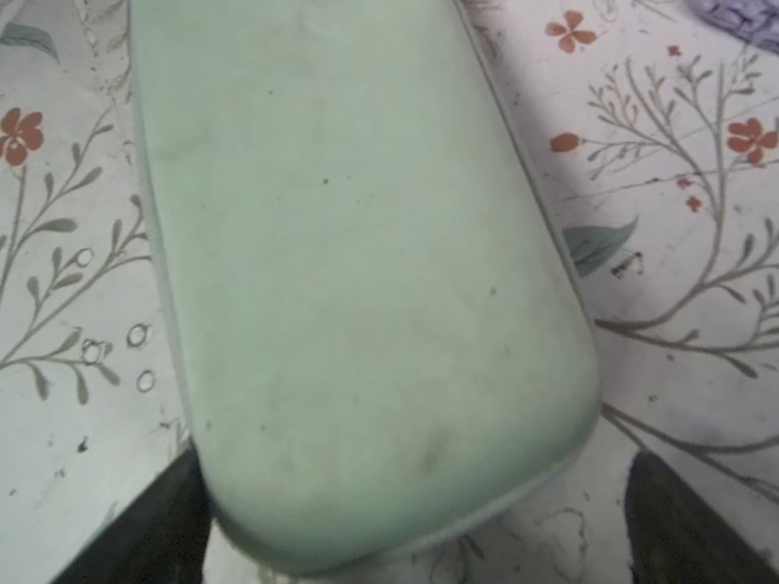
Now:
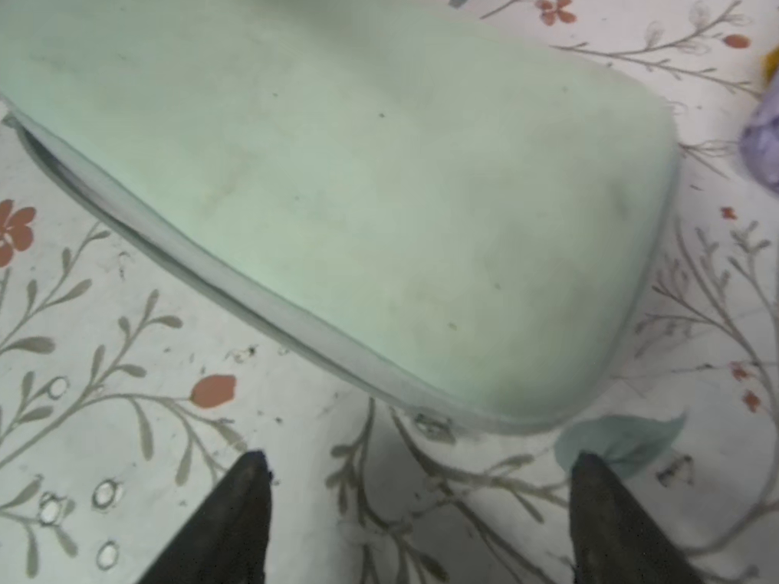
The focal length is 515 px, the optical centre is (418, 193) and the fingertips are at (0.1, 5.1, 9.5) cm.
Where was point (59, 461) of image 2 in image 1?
[93, 315]
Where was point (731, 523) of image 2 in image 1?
[675, 300]
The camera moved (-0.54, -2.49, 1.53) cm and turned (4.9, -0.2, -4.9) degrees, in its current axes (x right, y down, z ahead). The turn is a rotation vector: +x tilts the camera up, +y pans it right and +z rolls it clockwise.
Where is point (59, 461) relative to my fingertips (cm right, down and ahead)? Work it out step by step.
Match in image 1: (93, 315)
Lens distortion: small
Corrected for the turn = (93, 315) rotated by (-4.9, 0.2, 4.9) degrees = (77, 333)
Shift in y = 333 − 461 = -128 px
Pixels from centre = 333 − 193 = 140 px
Depth = (focal length × move down − pixels from centre × move ahead) ÷ shift = (515 × (-2.49) − 140 × 1.53) ÷ (-128) = (-1282.35 − 214.2) ÷ (-128) = -1496.55 ÷ (-128) = 11.7 cm
Right of the camera ≈ -8.2 cm
Down from the camera ≈ 5.7 cm
From the fingertips = (right, down, depth) − fingertips = (-8.2, 5.7, 11.7) − (0.1, 5.1, 9.5) = (-8.3, 0.6, 2.2) cm
Would the fingertips close on that exact spot? no
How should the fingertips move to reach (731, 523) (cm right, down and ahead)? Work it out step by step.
Match in image 1: (675, 300)
Lens distortion: small, but non-square pixels can throw off triangulation
Depth by eye ≈ 11.1 cm
Right of the camera ≈ 6.7 cm
Down from the camera ≈ 6.7 cm
From the fingertips = (right, down, depth) − fingertips = (6.7, 6.7, 11.1) − (0.1, 5.1, 9.5) = (6.6, 1.6, 1.6) cm
Would the fingertips close on that exact spot? no
